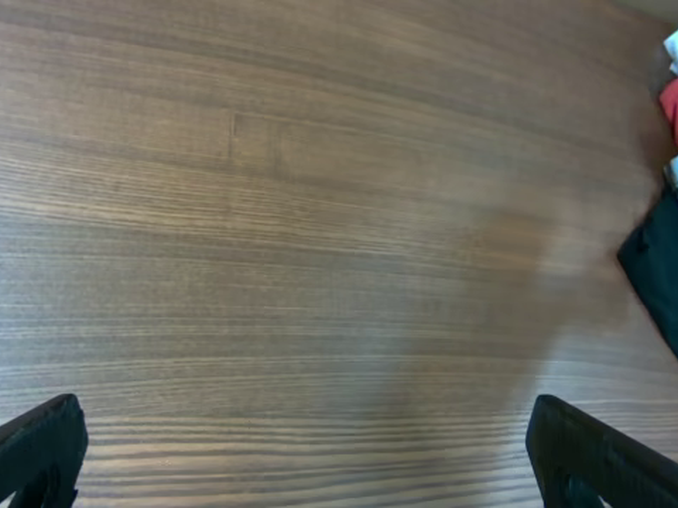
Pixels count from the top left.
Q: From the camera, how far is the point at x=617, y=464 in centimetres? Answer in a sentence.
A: Its depth is about 7.1 cm.
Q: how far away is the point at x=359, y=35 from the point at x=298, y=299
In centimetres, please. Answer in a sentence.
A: The distance is about 25.4 cm.
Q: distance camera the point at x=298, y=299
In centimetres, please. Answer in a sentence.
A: The camera is 33.1 cm from the point at x=298, y=299.
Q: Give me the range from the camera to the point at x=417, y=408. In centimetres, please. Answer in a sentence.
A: The point at x=417, y=408 sits about 35.1 cm away.
